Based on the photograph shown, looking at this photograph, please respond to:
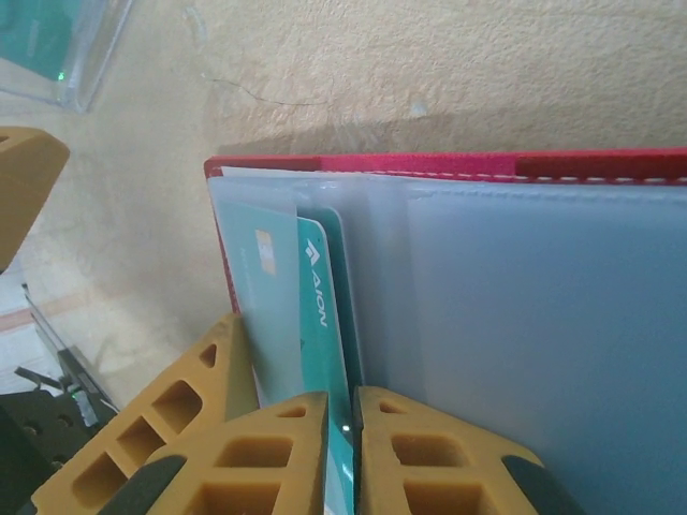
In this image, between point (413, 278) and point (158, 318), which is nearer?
point (413, 278)

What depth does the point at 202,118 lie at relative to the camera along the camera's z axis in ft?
0.447

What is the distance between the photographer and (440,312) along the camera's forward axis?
7.6 cm

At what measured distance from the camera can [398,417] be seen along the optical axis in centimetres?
7.6

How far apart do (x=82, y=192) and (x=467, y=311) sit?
266 millimetres

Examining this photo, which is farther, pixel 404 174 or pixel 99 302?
pixel 99 302

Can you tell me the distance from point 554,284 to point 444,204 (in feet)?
0.068

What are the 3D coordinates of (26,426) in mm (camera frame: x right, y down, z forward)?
(-107, 59, 143)

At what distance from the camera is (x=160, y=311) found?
0.216m

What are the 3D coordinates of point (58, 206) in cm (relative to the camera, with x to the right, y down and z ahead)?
(-21.2, -3.6, 31.5)

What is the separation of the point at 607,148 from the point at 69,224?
0.344 m

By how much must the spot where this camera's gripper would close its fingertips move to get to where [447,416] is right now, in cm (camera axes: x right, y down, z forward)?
(1.9, -0.5, -1.8)

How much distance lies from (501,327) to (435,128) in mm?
38

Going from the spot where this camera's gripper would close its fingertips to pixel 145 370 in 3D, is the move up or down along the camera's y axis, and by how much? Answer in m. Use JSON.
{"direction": "down", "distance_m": 0.039}

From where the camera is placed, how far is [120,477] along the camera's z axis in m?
0.103

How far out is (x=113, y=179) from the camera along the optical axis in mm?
214

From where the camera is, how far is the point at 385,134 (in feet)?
0.286

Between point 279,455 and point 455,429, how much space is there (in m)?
0.030

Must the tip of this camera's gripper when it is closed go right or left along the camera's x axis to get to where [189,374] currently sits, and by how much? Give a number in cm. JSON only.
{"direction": "left", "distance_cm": 4.2}

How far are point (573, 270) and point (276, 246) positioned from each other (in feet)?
0.207

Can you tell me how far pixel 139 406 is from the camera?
10.8 cm

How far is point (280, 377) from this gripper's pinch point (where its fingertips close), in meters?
0.029

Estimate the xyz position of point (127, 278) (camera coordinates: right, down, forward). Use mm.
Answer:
(-122, 13, 241)

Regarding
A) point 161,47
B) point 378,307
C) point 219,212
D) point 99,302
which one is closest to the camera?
point 378,307

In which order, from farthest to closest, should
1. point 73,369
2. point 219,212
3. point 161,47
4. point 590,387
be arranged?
point 73,369
point 161,47
point 219,212
point 590,387

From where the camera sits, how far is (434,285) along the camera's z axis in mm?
75
